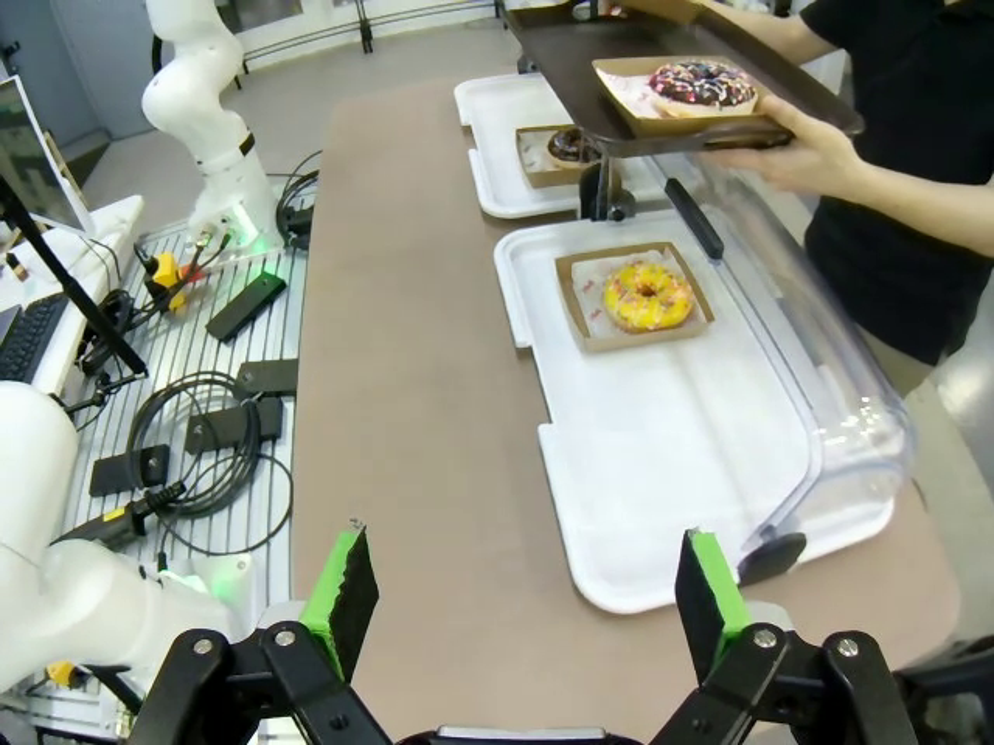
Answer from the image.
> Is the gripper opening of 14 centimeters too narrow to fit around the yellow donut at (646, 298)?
no
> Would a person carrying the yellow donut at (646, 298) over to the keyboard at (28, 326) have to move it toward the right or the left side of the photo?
left
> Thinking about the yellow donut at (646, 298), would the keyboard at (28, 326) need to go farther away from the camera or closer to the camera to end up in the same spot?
closer
